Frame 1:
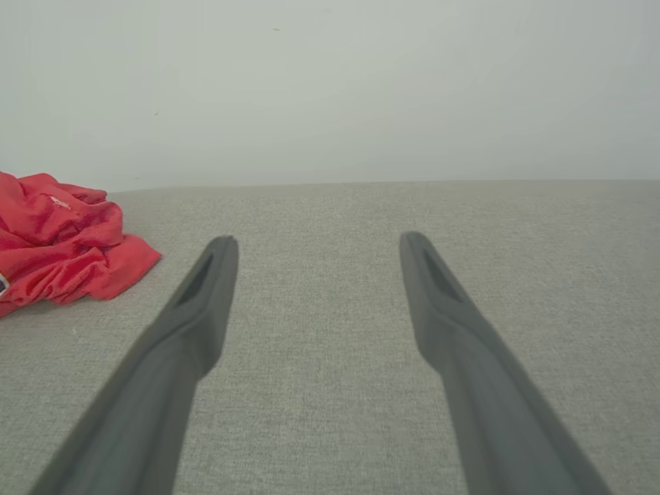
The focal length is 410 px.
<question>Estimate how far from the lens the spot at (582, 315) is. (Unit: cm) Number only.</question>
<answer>27.2</answer>
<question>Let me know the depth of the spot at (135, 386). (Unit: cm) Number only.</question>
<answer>6.7</answer>
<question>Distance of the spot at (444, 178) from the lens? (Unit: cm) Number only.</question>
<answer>67.0</answer>
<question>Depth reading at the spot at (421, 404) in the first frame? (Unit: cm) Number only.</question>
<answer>22.7</answer>
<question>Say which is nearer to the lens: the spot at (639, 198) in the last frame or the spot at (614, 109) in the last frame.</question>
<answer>spot at (639, 198) in the last frame</answer>
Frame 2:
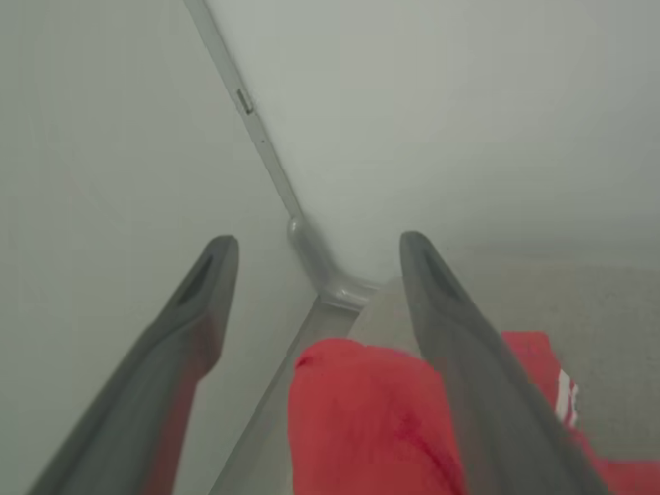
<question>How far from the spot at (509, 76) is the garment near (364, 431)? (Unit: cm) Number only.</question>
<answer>36.0</answer>
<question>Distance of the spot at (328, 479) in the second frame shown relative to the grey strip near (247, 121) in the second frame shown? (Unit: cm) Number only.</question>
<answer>46.1</answer>
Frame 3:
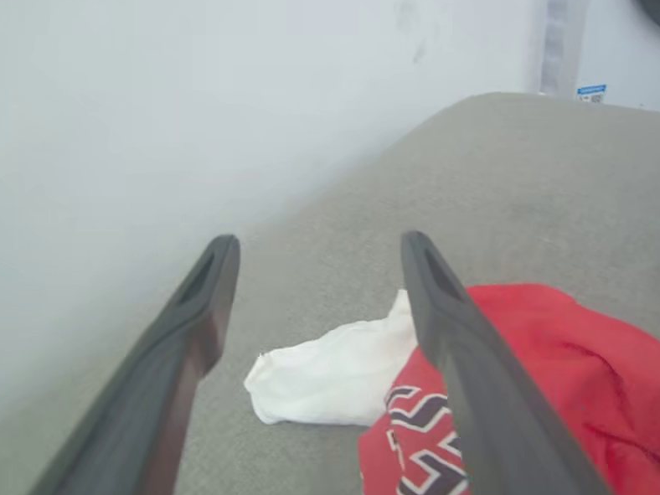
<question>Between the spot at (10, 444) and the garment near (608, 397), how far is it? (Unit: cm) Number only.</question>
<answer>39.0</answer>
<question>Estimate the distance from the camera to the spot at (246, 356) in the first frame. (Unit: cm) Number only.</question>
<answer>26.1</answer>
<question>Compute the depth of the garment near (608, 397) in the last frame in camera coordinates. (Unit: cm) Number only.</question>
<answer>17.6</answer>
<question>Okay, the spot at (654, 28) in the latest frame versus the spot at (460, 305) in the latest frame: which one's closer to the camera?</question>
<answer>spot at (460, 305) in the latest frame</answer>
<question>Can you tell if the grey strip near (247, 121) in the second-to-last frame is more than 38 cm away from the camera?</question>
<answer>yes</answer>
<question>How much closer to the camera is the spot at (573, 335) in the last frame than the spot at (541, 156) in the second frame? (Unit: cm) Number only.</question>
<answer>24.6</answer>
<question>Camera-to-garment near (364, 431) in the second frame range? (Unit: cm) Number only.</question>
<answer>21.2</answer>
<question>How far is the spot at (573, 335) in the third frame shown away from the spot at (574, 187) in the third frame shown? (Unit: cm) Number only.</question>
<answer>26.9</answer>
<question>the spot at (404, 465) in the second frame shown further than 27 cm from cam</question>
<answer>no</answer>
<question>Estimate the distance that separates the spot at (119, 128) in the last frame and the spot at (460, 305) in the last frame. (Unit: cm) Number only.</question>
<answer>48.5</answer>
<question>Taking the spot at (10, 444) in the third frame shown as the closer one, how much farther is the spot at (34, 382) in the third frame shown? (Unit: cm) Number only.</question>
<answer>19.9</answer>
